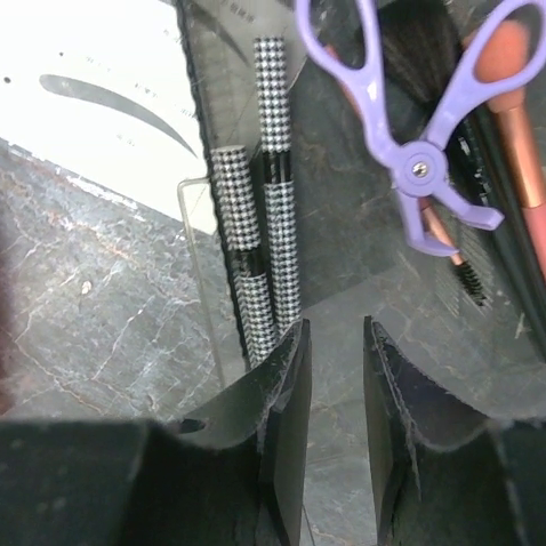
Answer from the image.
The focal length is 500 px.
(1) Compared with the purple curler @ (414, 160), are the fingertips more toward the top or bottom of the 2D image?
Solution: Bottom.
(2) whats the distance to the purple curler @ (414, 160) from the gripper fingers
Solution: 63 millimetres.
